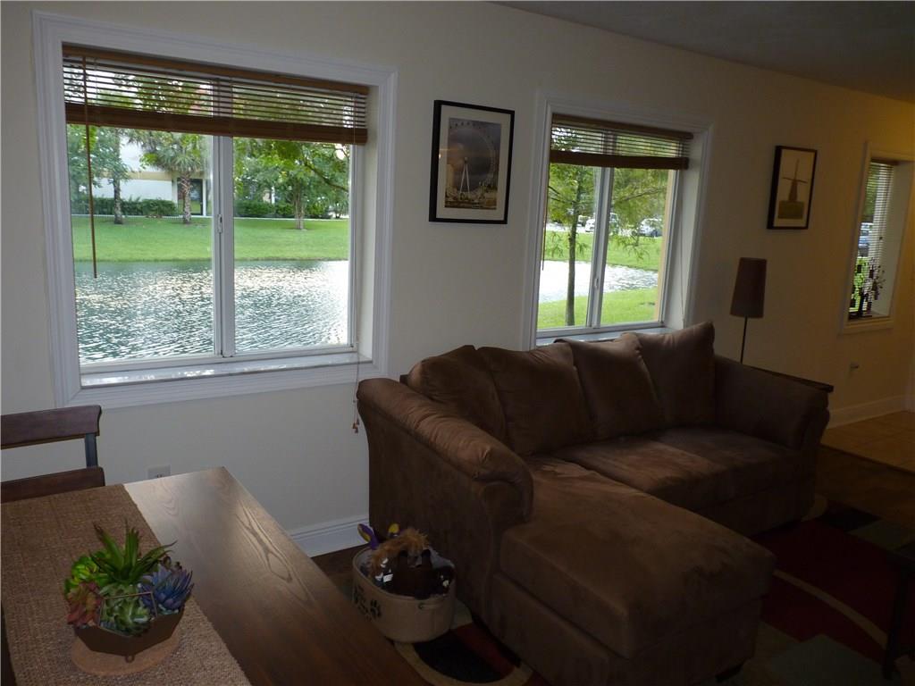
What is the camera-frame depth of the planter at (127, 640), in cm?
133.3
